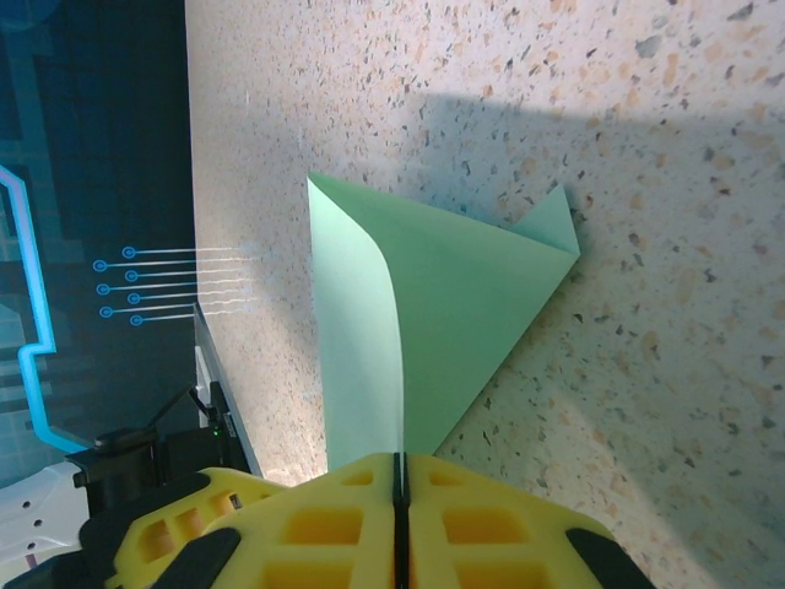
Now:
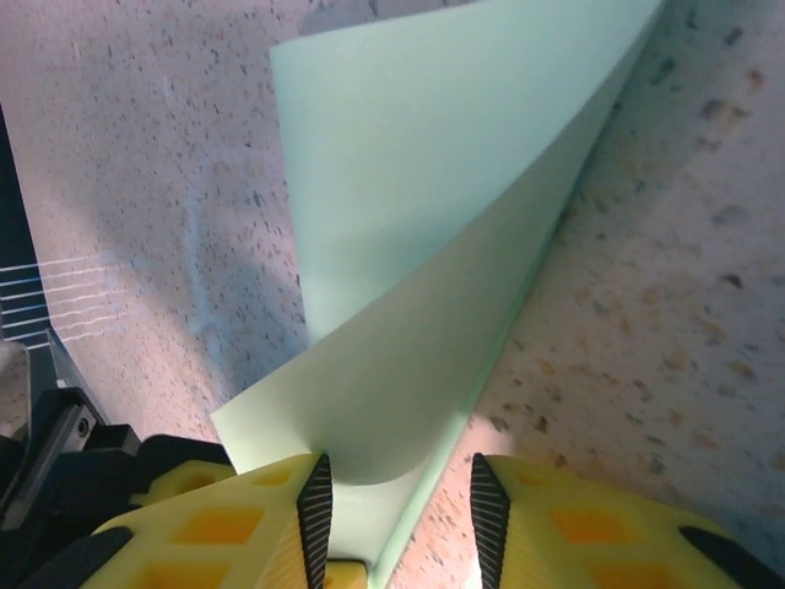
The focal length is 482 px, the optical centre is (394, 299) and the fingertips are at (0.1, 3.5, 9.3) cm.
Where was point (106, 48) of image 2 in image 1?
[266, 99]
